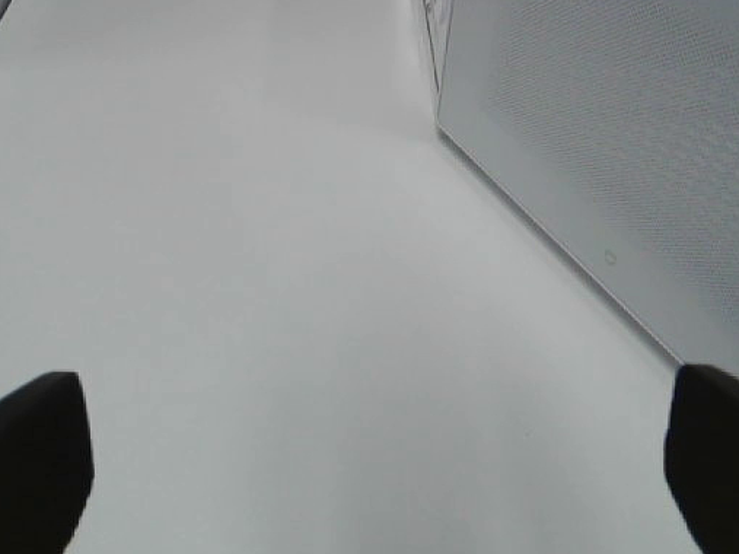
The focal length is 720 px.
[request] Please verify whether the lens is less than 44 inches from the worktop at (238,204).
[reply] yes
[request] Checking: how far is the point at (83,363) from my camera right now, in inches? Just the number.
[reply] 15.6
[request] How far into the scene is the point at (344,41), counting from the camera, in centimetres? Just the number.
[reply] 59.8
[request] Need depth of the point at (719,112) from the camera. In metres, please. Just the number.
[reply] 0.315
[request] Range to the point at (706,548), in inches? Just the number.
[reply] 4.4
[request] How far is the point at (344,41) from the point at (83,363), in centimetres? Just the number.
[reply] 34.5
